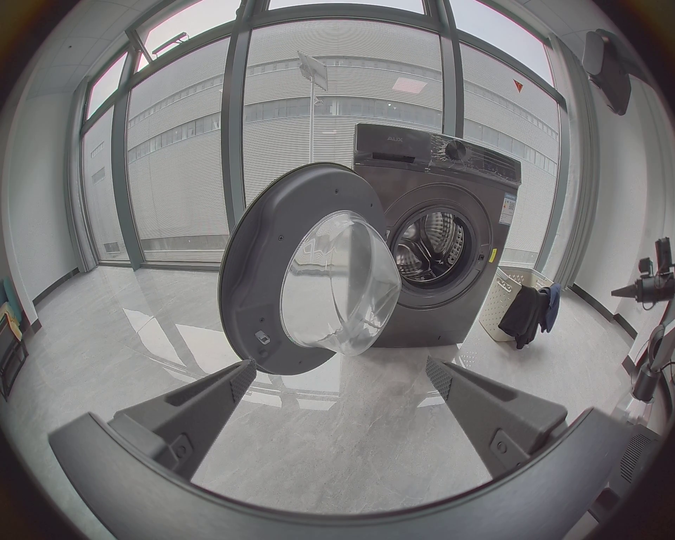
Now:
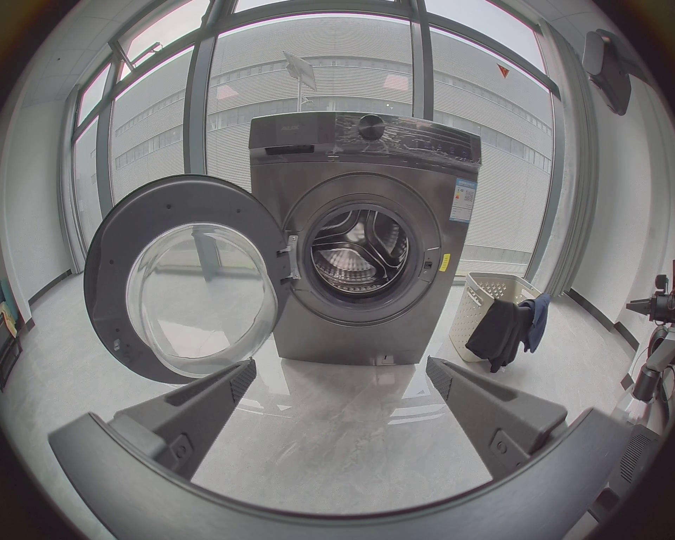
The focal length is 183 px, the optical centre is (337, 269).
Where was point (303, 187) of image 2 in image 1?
[401, 190]
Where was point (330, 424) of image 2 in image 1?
[405, 399]
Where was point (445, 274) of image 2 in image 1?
[492, 264]
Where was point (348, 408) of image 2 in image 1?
[416, 383]
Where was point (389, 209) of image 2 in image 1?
[460, 213]
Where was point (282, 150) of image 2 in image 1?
[386, 157]
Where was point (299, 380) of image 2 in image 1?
[367, 364]
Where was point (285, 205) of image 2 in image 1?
[383, 203]
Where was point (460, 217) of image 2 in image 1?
[505, 221]
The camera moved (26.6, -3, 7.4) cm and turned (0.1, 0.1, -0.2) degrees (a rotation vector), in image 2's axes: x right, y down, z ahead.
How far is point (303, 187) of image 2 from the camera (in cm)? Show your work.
In image 1: (401, 190)
Lens distortion: too large to triangulate
Depth ≈ 41.3 cm
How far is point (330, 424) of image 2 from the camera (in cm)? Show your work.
In image 1: (405, 399)
Lens distortion: too large to triangulate
Depth ≈ 48.2 cm
